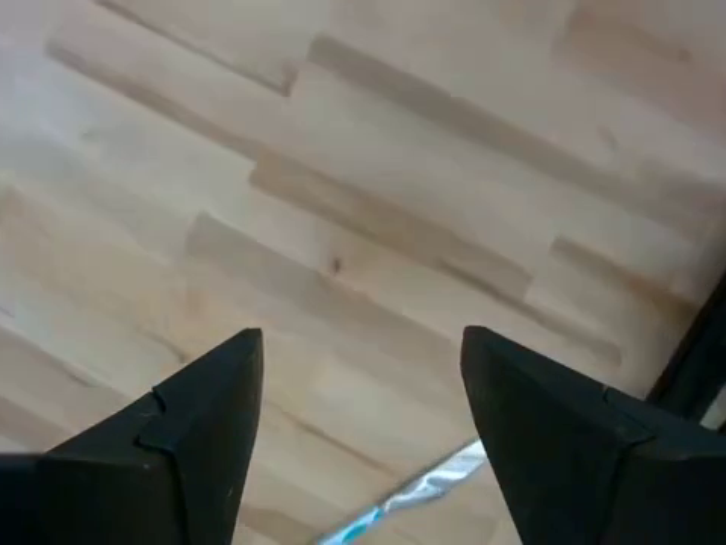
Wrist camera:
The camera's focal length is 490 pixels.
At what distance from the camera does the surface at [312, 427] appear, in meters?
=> 0.321 meters
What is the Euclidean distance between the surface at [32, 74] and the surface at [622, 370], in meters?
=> 0.413 meters
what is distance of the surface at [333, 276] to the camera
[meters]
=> 0.310 meters
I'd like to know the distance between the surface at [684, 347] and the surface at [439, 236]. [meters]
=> 0.157 meters
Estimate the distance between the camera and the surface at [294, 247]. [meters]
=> 0.308 meters
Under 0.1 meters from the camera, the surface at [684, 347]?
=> no
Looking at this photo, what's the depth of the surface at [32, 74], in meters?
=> 0.299 meters
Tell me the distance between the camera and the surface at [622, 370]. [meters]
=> 0.311 meters
